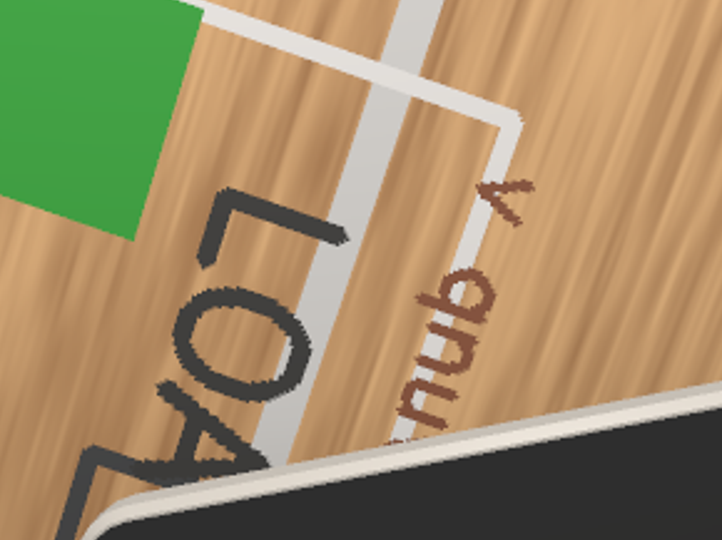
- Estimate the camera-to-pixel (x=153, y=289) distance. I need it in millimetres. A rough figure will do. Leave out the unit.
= 173
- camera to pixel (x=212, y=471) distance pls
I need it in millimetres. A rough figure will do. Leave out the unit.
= 177
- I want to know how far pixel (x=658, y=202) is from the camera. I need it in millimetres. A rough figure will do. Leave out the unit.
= 164
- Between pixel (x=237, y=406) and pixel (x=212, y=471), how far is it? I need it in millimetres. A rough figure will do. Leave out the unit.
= 11
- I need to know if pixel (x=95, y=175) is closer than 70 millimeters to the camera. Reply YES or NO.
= NO
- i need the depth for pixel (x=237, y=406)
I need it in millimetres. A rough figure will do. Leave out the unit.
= 175
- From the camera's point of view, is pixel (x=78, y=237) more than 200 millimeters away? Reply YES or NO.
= NO
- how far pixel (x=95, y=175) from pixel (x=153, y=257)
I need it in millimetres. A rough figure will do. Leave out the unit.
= 15
